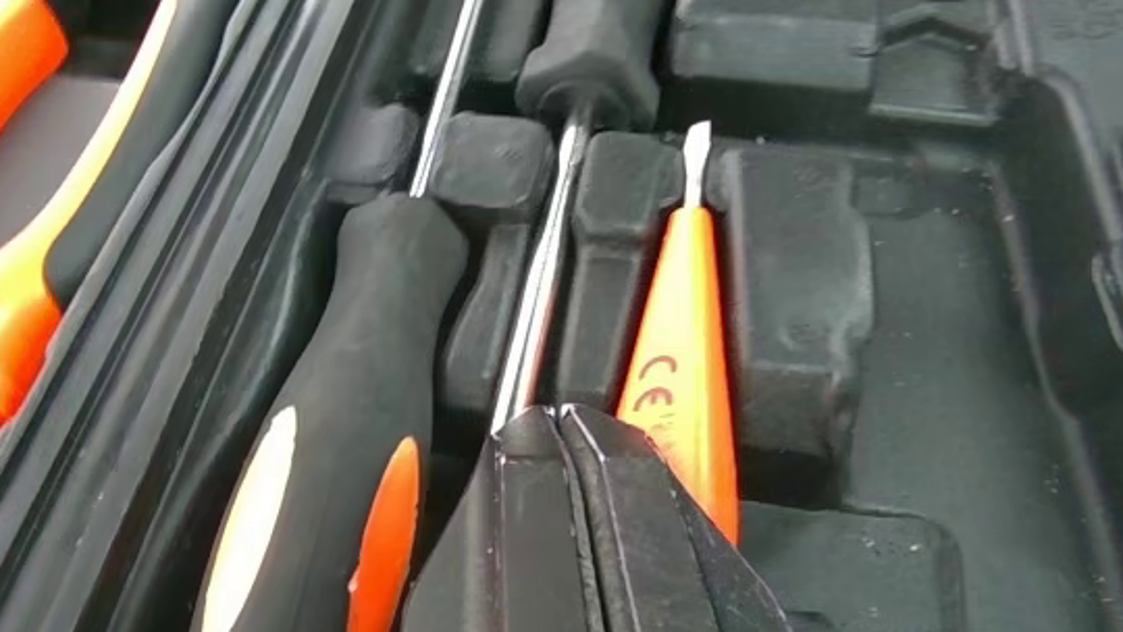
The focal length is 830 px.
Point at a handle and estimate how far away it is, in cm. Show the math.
Position in the image: (310, 566)
Edges: (239, 483), (413, 532)
Size in the image = √((413 − 239)² + (532 − 483)²) = 181 px
Real size ≈ 2.2 cm
Distance = focal length × real size ÷ size in the image = 830 × 2.2 ÷ 181 = 10.1 cm
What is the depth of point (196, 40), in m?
0.14
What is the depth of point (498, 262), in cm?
12.6
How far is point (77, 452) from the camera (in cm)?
10.5
